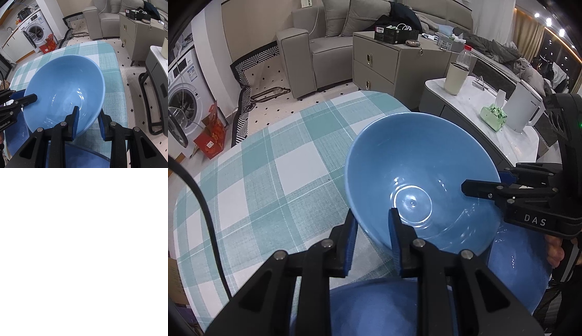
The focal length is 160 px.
In camera coordinates, the surface at <395, 108> has a depth of 32.2 cm.
In camera coordinates, the surface at <311, 177> has a depth of 22.9 cm.
In camera coordinates, the large light-blue bowl at <416, 166> has a depth of 20.7 cm.
In camera coordinates, the drawer cabinet at <388, 59> has a depth of 57.6 cm.
In camera coordinates, the surface at <477, 123> has a depth of 47.4 cm.
In camera coordinates, the surface at <419, 96> has a depth of 77.3 cm.
